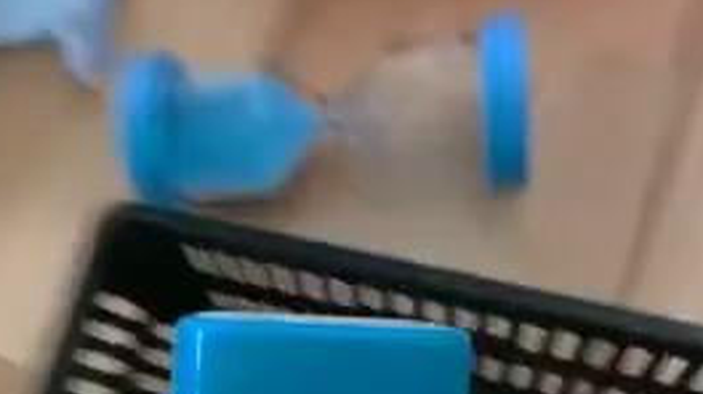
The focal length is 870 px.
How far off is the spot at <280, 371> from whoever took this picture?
8.4cm
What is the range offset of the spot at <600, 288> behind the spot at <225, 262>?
3.4cm
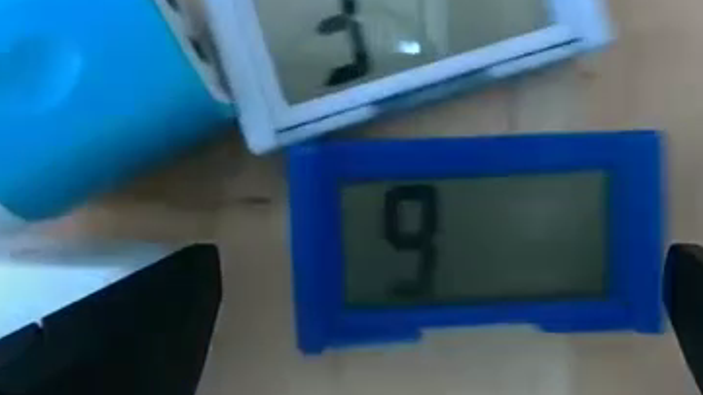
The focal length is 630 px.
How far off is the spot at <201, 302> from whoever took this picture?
10.2cm
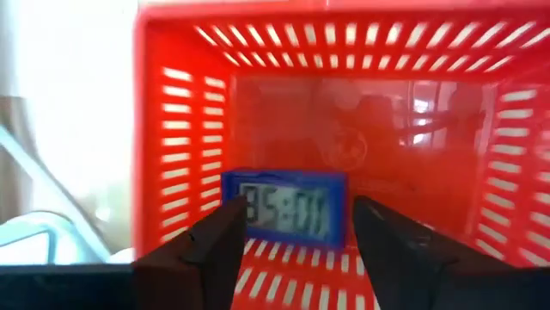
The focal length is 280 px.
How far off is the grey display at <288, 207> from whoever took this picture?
13.7cm
